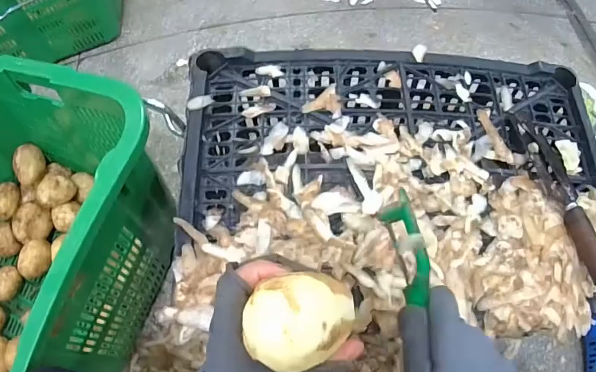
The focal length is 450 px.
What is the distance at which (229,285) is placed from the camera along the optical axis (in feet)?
0.828

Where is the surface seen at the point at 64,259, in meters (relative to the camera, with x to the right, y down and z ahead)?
(-0.234, 0.065, 0.407)

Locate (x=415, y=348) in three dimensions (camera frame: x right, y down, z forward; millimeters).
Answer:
(80, 107, 282)

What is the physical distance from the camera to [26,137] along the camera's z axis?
0.750 meters

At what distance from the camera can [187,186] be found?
0.509 metres

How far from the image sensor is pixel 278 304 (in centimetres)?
22.8

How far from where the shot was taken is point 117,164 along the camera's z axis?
45.0cm

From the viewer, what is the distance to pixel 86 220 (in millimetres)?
423

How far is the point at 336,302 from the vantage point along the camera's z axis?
24.6 cm

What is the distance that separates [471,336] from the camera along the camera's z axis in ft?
0.911

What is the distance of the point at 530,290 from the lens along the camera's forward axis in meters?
0.460
